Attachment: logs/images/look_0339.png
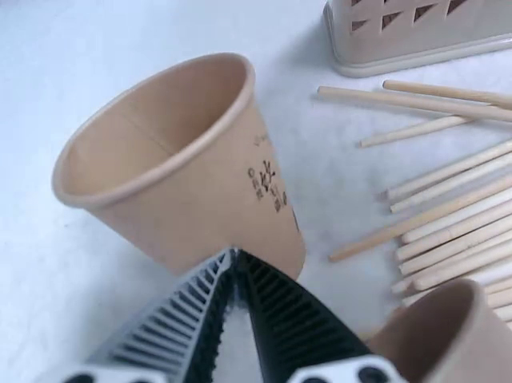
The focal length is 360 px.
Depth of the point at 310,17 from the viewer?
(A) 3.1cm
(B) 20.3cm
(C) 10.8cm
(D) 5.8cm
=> B
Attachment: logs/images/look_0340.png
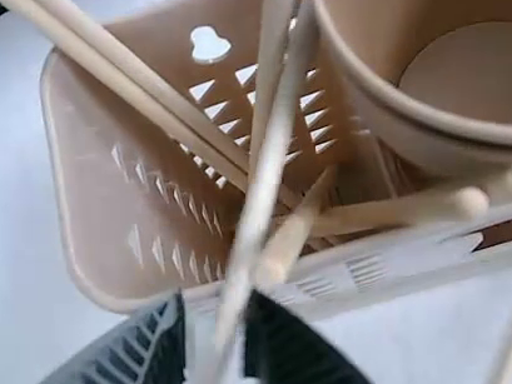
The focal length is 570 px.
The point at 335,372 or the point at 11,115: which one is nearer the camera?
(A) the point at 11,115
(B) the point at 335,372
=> B
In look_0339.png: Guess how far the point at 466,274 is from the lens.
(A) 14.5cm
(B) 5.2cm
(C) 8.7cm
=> A
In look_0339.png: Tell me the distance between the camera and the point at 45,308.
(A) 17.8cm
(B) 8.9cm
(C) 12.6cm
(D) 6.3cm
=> A
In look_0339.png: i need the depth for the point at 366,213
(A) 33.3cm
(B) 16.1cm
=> B
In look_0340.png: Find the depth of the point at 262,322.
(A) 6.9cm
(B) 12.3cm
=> B
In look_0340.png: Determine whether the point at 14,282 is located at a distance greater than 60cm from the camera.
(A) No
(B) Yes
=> A
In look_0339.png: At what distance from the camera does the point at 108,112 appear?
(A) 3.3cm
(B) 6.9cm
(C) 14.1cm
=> C
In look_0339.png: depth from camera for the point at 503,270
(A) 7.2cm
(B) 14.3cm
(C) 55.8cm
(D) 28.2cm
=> B
